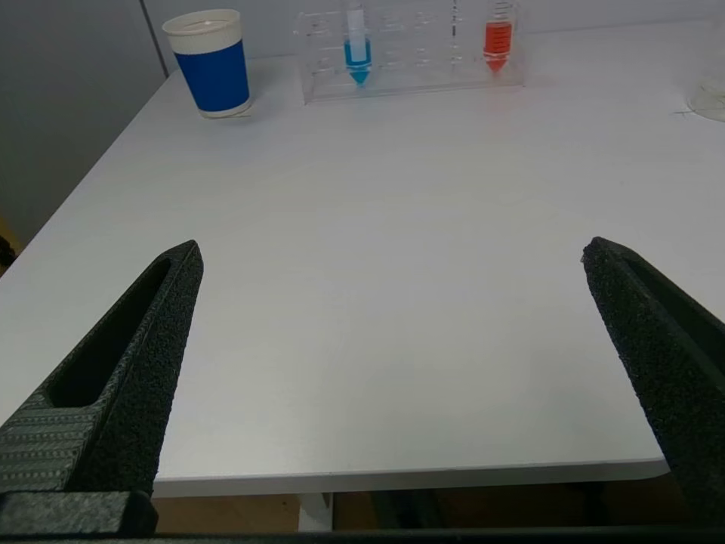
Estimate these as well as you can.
1. Report the depth value at point x=332, y=297.
30.5 centimeters from the camera.
2. Looking at this photo, what's the depth of point x=414, y=336?
27.6 centimeters.
3. What's the camera depth reading for point x=16, y=453?
Its depth is about 6.7 centimeters.
4. how far apart point x=332, y=297 and point x=168, y=92
~43.7 centimeters
5. What's the depth to point x=433, y=387?
It's about 25.0 centimeters away.
